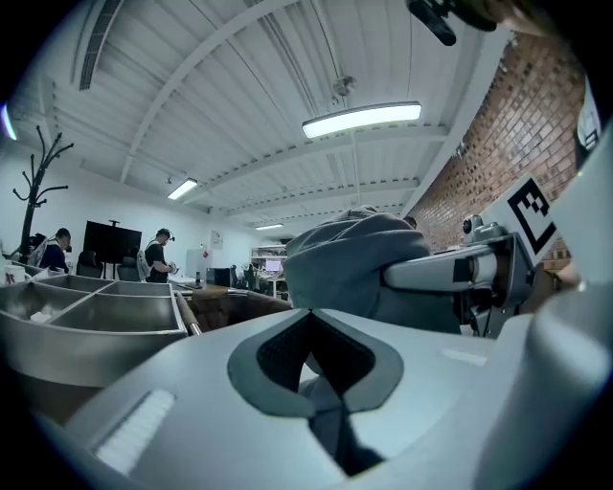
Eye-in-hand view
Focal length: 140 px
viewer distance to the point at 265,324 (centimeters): 7
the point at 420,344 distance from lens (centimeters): 5
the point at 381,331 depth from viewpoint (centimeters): 6
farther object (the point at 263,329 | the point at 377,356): point at 263,329
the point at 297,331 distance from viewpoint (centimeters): 8
